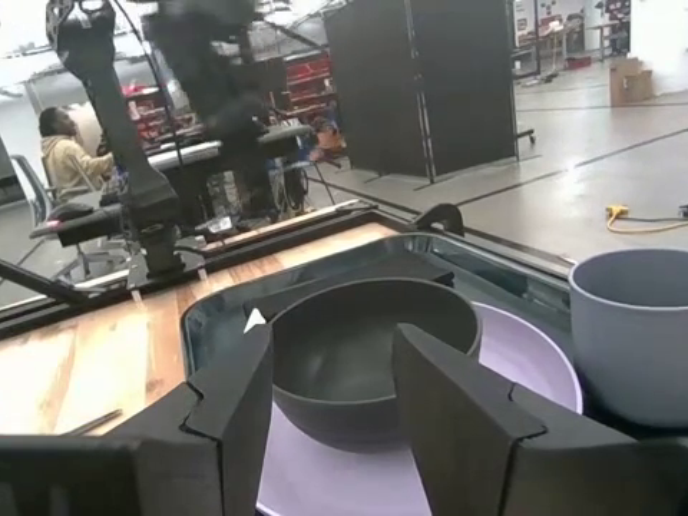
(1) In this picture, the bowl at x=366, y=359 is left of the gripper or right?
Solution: right
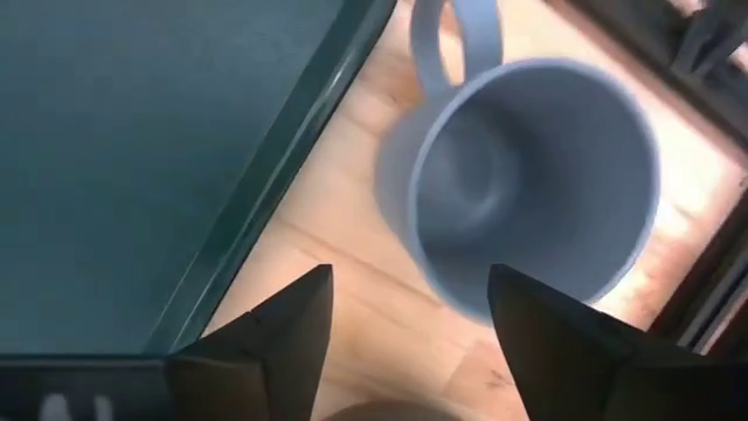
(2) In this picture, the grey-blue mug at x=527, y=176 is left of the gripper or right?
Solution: right
